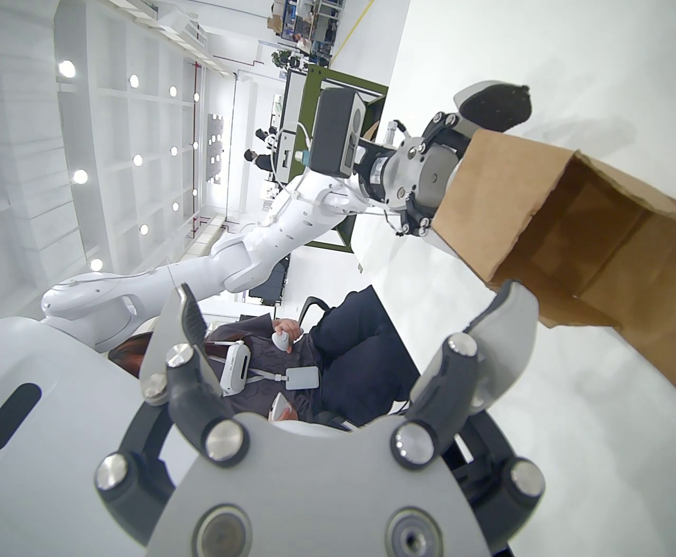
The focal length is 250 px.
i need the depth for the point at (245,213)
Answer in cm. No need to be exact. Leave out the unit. 623
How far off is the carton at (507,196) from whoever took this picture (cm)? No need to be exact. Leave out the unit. 14
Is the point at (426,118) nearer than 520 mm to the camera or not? yes
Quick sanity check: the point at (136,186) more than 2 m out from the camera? yes
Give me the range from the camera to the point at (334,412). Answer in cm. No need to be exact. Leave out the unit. 72
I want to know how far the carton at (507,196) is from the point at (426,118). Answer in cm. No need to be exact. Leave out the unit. 31
